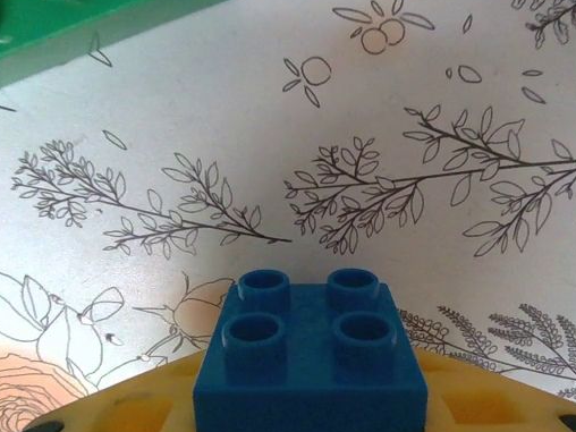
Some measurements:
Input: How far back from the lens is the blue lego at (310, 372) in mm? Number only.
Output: 68
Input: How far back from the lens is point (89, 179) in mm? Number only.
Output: 95
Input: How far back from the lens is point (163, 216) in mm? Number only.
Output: 96
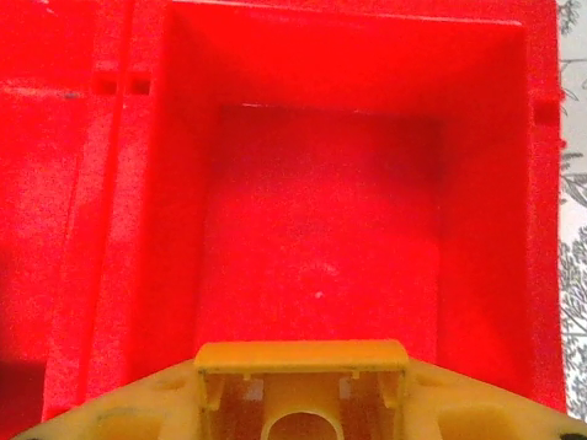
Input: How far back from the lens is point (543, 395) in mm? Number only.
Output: 120
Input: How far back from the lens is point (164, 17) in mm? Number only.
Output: 131
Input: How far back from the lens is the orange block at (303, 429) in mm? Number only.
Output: 83
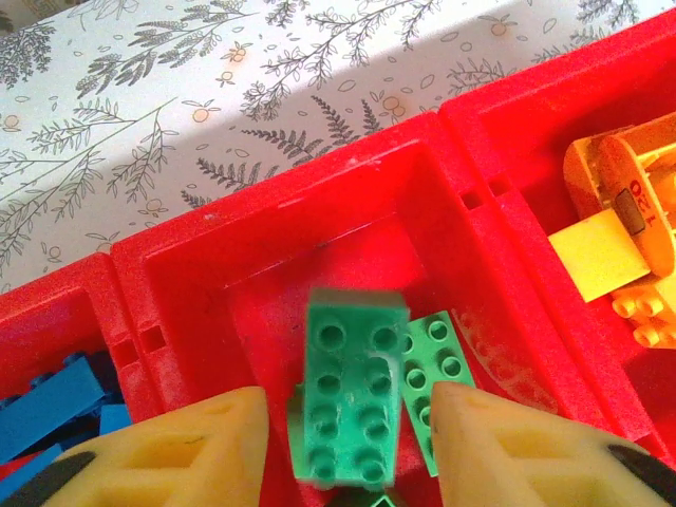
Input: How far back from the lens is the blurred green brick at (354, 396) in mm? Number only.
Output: 111
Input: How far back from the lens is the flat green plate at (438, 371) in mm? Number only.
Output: 178
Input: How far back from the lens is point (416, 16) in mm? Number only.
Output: 239
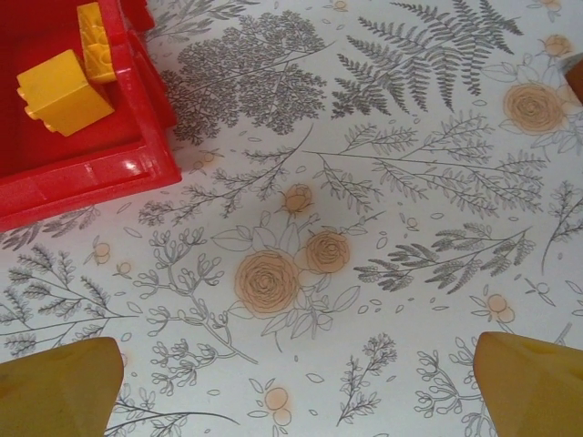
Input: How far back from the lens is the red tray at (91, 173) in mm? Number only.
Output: 197
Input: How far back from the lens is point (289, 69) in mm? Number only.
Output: 259
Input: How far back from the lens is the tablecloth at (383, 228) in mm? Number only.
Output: 223
